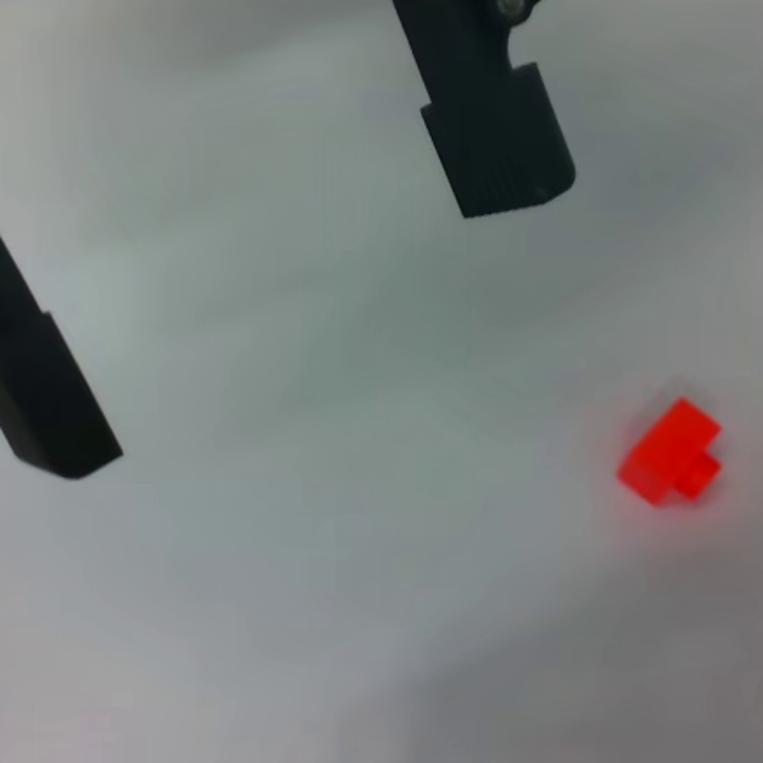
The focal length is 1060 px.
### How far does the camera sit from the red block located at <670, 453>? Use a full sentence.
Relative to the camera, the red block located at <670, 453> sits at a depth of 19.8 centimeters.

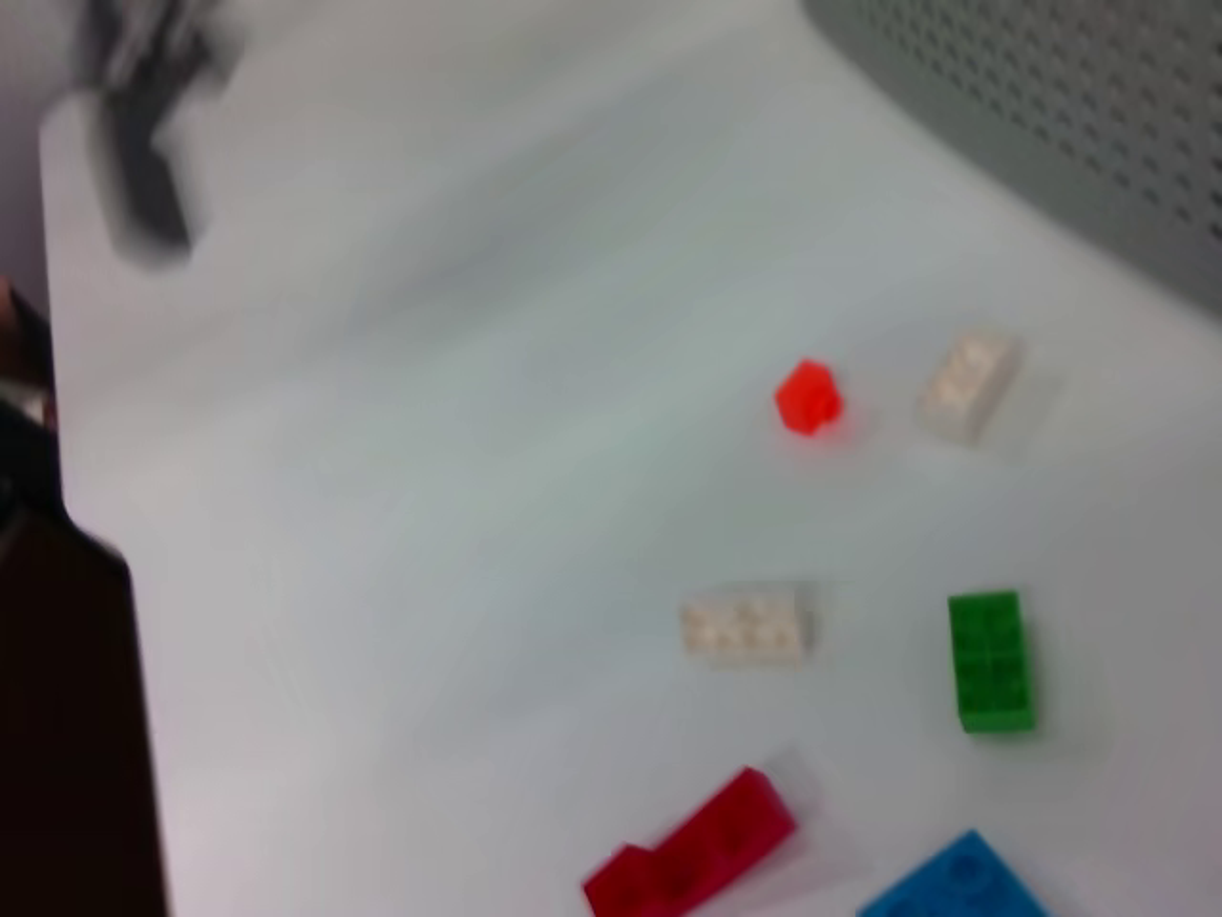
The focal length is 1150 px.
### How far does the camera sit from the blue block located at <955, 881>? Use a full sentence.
Relative to the camera, the blue block located at <955, 881> sits at a depth of 24.4 centimeters.

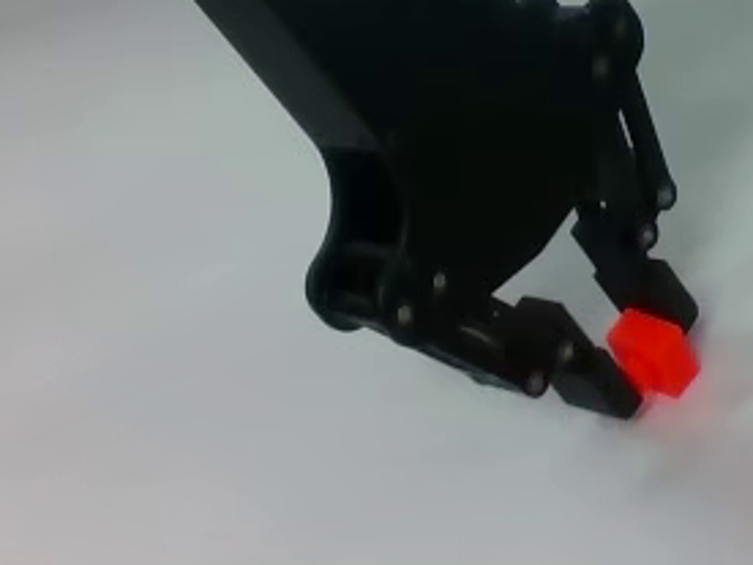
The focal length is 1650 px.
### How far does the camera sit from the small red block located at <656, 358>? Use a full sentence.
Relative to the camera, the small red block located at <656, 358> sits at a depth of 36.4 centimeters.

